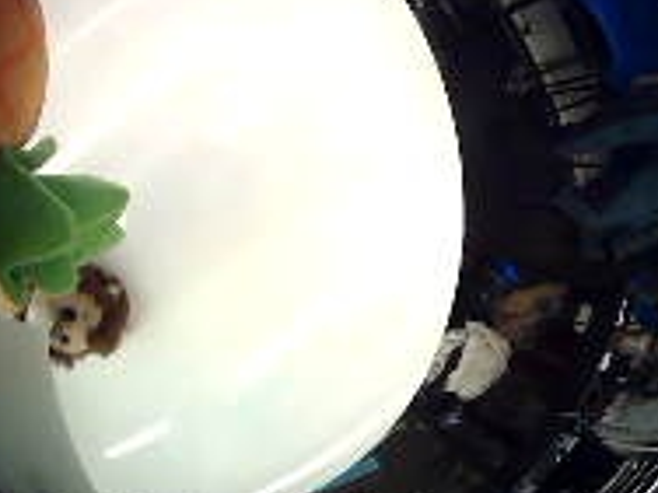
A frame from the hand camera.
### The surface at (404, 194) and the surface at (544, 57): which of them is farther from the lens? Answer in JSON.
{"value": "surface at (544, 57)"}

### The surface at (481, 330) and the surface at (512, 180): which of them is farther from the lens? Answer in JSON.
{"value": "surface at (512, 180)"}

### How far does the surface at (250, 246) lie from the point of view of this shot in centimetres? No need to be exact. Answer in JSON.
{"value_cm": 22}

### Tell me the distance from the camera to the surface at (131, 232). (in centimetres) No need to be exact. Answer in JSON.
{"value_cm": 19}

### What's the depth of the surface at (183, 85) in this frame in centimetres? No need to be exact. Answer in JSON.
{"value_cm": 17}

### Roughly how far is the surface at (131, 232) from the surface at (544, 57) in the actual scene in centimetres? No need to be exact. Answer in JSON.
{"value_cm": 260}

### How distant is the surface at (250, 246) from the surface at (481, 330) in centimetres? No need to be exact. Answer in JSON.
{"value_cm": 117}

